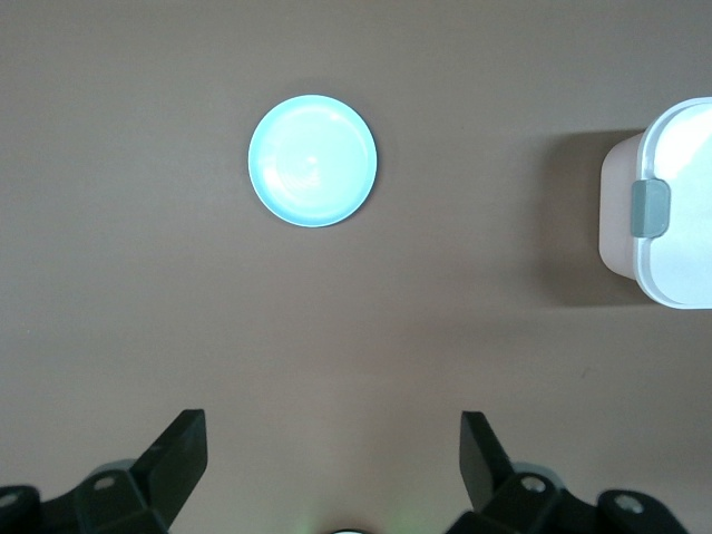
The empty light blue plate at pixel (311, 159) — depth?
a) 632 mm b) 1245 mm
a
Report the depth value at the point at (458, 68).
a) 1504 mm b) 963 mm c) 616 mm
c
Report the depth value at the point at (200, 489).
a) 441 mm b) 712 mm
b
